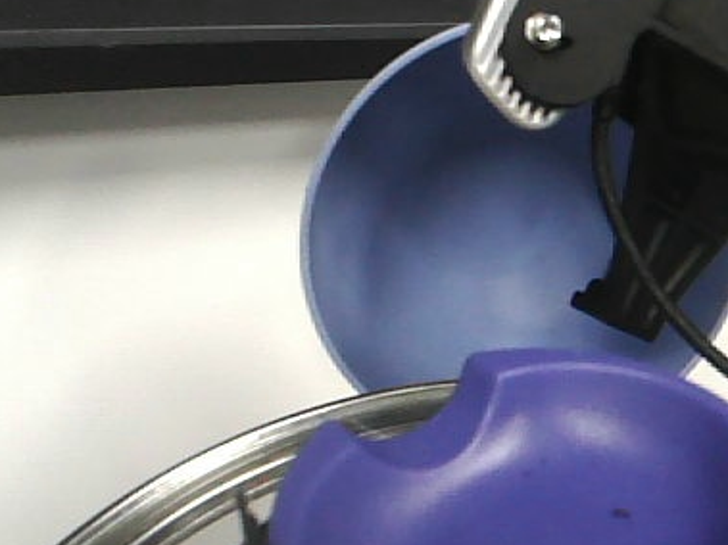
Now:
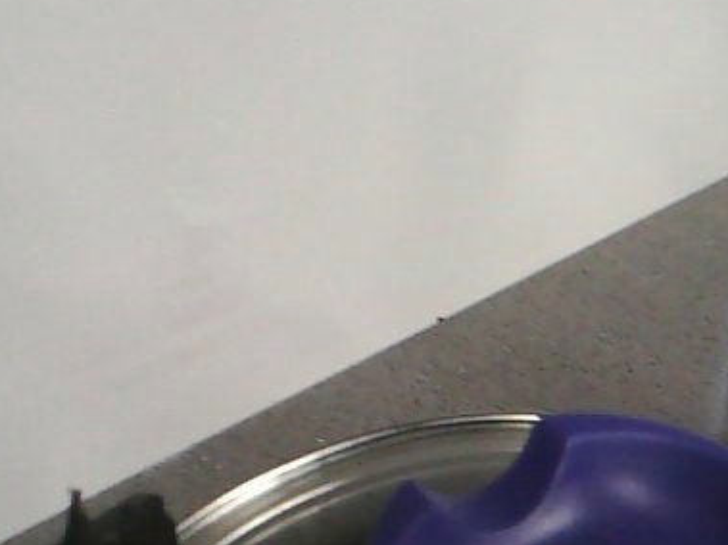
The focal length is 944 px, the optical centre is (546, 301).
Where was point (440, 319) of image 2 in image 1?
hidden
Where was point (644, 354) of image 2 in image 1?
out of view
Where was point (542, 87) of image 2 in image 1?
out of view
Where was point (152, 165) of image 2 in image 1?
hidden
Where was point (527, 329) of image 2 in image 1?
out of view
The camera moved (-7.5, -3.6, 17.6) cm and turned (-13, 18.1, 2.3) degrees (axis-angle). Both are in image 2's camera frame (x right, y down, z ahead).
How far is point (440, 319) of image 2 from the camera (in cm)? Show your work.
Same point in image 1: hidden, so can't triangulate
Depth ≈ 50.4 cm
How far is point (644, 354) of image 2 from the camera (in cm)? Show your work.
Same point in image 1: out of view, so can't triangulate
Depth ≈ 49.7 cm
